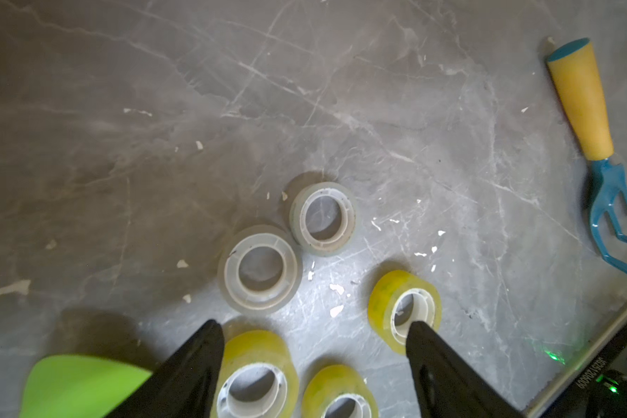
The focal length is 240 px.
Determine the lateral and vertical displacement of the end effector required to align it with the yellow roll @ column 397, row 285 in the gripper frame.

5.7 centimeters to the right, 2.7 centimeters down

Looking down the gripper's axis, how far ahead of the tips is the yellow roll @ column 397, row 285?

5.2 centimeters

